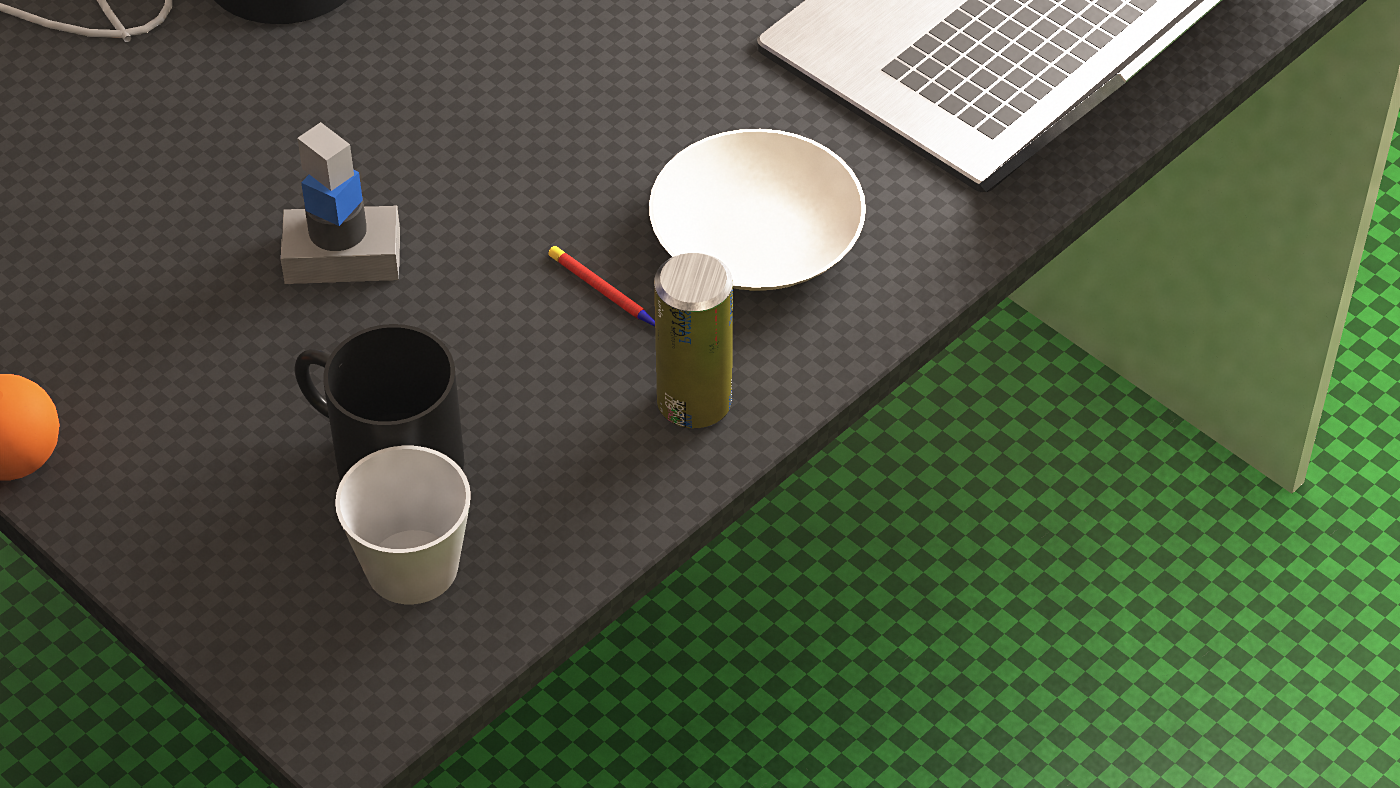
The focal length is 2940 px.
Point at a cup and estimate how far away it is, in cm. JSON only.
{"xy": [405, 520], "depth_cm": 200.0}
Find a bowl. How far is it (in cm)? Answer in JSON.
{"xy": [759, 206], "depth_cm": 219.7}
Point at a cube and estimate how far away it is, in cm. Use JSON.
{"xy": [332, 200], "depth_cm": 209.1}
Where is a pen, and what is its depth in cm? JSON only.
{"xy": [600, 285], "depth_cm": 214.2}
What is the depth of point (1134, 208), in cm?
287.5
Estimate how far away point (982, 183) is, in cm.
219.8
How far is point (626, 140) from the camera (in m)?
2.246
